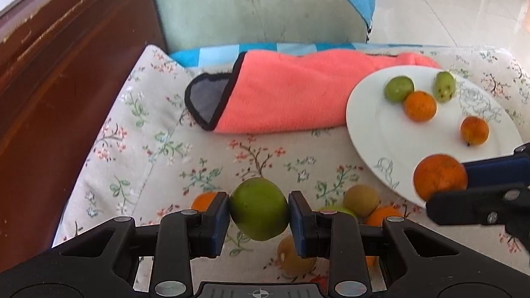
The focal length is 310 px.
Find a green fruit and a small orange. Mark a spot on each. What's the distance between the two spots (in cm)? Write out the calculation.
Green fruit: pixel (257, 205), depth ≈ 14.0 cm
Small orange: pixel (438, 172), depth ≈ 14.4 cm
Difference in the image plane ≈ 9.7 cm
Depth difference = 14.4 - 14.0 = 0.4 cm
Total distance = √(difference in the image plane² + depth difference²) = √(9.7² + 0.4²) = 9.7 cm
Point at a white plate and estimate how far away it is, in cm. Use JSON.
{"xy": [390, 142], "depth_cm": 27.7}
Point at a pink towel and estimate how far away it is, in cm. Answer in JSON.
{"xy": [271, 92], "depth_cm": 30.9}
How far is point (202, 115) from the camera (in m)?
0.33
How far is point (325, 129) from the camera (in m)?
0.31
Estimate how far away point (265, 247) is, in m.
0.22
